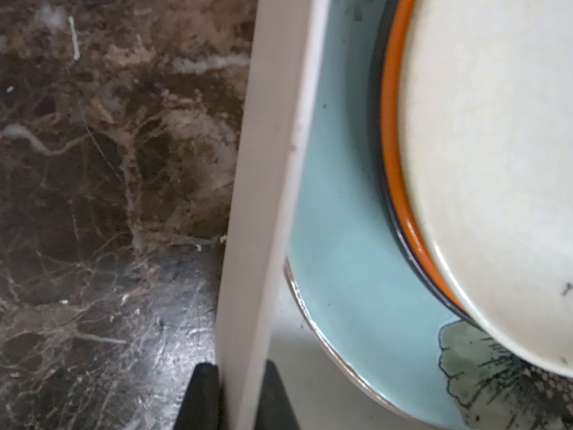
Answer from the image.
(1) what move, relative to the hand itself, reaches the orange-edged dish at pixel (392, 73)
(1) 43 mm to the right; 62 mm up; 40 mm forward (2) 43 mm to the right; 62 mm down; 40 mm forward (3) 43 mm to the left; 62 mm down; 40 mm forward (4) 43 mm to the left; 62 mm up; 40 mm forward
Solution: (1)
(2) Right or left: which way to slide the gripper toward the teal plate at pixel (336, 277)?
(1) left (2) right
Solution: (2)
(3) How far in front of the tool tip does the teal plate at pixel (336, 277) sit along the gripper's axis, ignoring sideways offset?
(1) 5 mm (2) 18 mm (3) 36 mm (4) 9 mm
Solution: (3)
